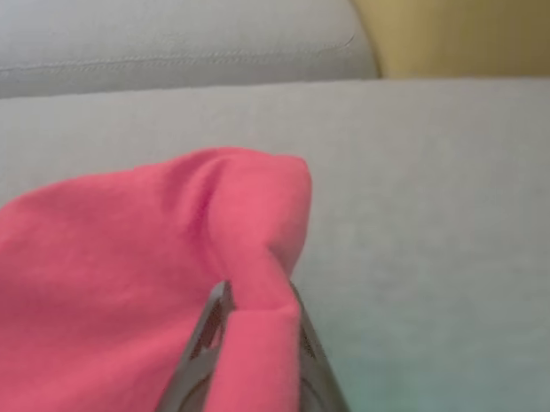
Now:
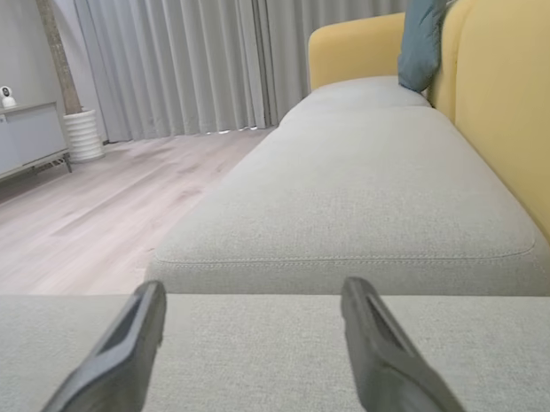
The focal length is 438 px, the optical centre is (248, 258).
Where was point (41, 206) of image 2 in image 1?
out of view
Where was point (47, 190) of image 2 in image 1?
out of view
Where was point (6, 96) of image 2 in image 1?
out of view
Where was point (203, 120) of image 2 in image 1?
out of view
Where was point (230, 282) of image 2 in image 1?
[22, 94]
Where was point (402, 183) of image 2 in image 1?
out of view
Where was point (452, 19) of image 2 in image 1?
out of view
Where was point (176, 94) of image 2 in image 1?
out of view
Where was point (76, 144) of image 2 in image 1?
out of view
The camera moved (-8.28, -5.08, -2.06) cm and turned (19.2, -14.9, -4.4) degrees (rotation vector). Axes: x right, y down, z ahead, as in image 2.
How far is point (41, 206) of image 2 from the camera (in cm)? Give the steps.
In image 1: out of view, so can't triangulate
Depth by eye ~ 237.7 cm
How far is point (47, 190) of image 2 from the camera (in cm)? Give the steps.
In image 1: out of view, so can't triangulate
Depth by eye ~ 268.8 cm
